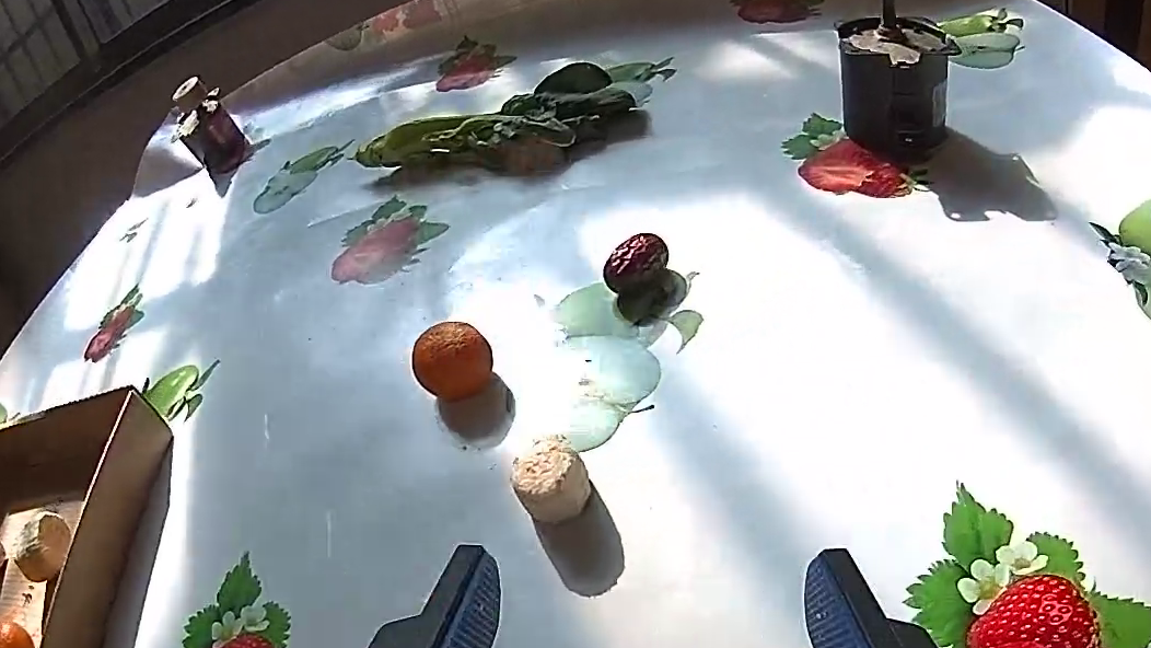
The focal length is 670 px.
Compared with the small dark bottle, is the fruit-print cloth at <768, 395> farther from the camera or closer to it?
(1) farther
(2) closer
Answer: 2
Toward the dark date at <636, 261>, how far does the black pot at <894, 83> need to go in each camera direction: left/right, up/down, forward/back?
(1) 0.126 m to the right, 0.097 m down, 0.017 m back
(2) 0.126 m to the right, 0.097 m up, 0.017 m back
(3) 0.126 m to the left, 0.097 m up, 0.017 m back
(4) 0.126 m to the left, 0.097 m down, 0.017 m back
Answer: 4
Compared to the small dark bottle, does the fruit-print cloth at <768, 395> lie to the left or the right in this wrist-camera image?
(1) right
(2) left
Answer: 1
